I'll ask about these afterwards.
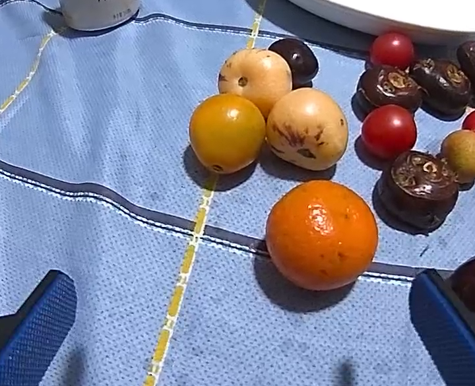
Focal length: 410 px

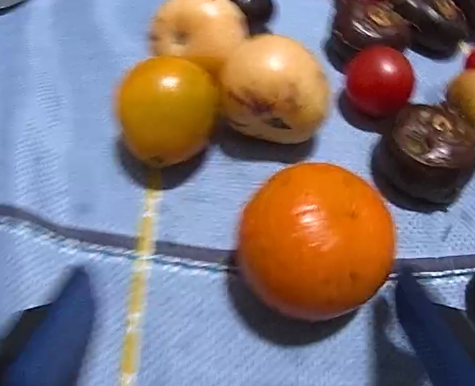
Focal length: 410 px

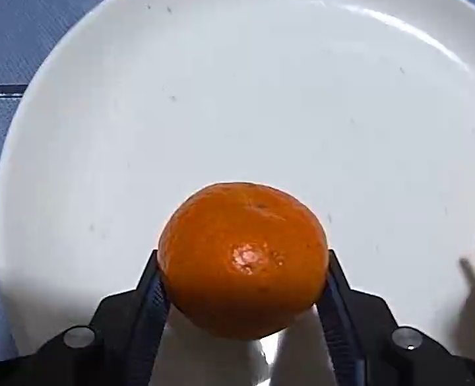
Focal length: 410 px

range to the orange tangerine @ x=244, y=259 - 9.0 centimetres
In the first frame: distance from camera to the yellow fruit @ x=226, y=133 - 18.5 centimetres
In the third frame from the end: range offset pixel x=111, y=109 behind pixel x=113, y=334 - 7.6 centimetres
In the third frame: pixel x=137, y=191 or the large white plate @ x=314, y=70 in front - pixel x=137, y=191
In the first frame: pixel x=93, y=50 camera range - 26.9 centimetres
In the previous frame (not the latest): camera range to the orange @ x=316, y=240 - 9.6 centimetres
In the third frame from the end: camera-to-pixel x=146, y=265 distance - 17.7 centimetres
